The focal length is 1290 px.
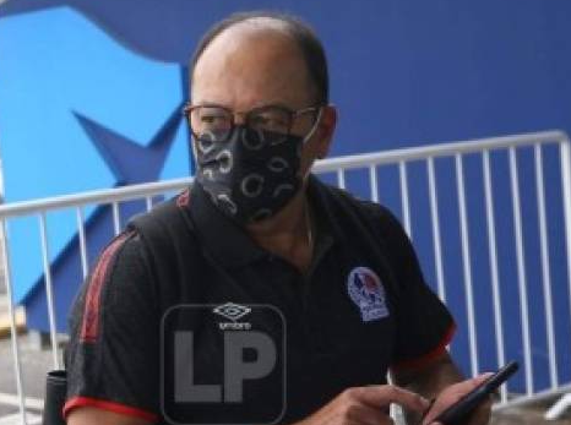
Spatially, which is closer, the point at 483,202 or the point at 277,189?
the point at 277,189

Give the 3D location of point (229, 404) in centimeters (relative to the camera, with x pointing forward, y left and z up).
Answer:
(188, 8, -28)

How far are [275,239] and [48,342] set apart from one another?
8740 mm

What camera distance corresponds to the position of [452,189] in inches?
287

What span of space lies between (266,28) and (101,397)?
0.60 metres

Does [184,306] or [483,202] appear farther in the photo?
[483,202]

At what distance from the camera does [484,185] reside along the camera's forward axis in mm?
6947

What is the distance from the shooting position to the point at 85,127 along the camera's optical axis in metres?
9.73

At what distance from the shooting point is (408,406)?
6.18ft

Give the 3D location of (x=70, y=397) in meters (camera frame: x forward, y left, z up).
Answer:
(1.87, 0.32, -0.27)

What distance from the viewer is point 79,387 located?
1857 mm

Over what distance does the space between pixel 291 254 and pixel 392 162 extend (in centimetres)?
430

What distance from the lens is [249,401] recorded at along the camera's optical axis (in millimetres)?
1884

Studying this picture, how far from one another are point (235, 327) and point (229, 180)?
22 cm

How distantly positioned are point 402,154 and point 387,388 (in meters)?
4.55

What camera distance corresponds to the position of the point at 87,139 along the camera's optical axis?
9.70 metres

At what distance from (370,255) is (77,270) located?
792 cm

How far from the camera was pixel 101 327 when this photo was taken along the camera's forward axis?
1.86m

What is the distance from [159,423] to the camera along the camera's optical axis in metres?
1.89

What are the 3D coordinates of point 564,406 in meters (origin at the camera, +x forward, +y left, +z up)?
(6.88, -1.48, -1.03)

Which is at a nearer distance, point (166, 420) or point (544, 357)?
point (166, 420)
